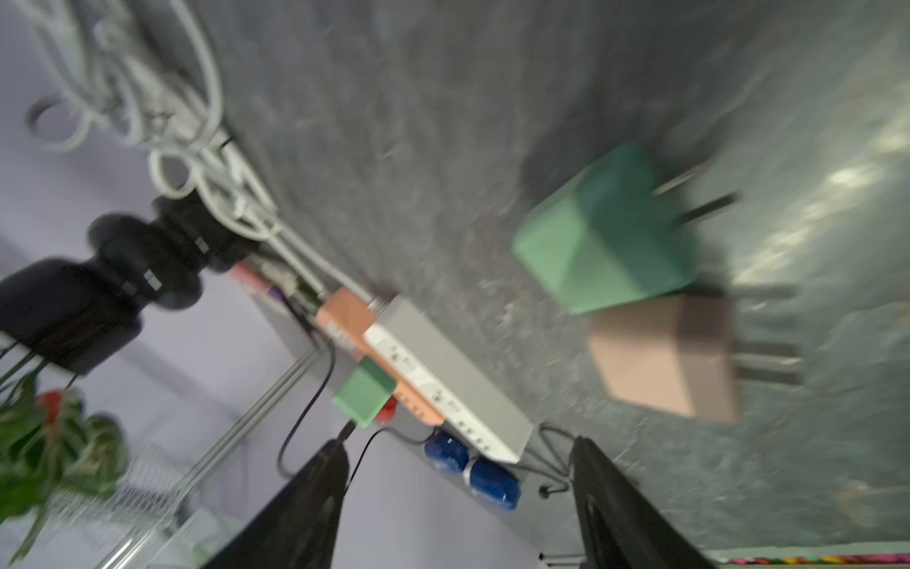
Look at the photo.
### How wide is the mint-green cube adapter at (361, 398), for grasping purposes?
Roughly 0.039 m.

